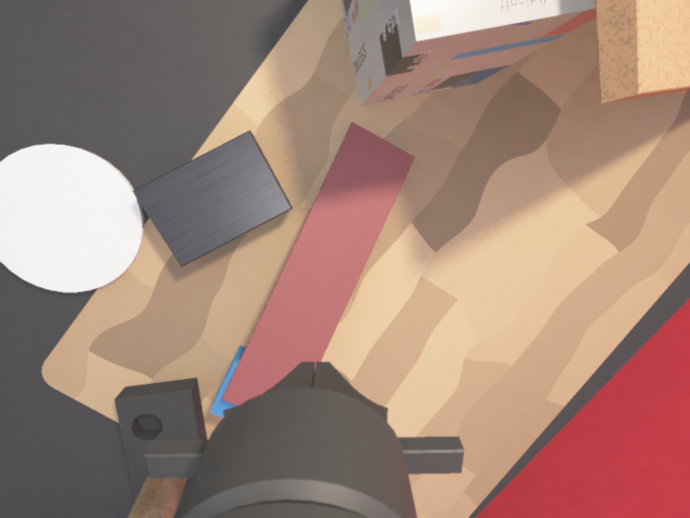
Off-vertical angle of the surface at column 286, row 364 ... 82°
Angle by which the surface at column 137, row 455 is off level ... 0°
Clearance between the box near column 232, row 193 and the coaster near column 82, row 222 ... 0.6 cm
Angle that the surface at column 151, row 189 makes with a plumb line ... 89°
